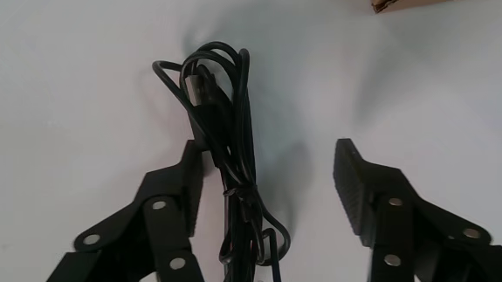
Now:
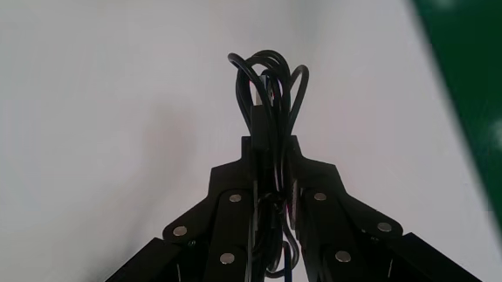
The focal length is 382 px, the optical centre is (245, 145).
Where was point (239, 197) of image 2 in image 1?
on the gripper
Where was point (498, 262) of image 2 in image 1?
out of view
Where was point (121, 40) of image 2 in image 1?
[435, 176]
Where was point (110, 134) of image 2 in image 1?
hidden
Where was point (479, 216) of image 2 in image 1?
out of view
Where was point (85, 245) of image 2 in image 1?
out of view
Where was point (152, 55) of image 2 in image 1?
[458, 196]
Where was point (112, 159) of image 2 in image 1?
out of view
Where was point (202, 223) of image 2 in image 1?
on the gripper
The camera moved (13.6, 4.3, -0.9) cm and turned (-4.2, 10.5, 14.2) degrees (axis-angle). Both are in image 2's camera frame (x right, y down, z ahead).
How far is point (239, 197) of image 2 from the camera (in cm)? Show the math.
In image 1: it moves with the camera, so can't triangulate
Estimated depth: about 11.3 cm
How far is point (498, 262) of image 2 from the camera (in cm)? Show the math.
In image 1: out of view, so can't triangulate
Estimated depth: about 37.5 cm
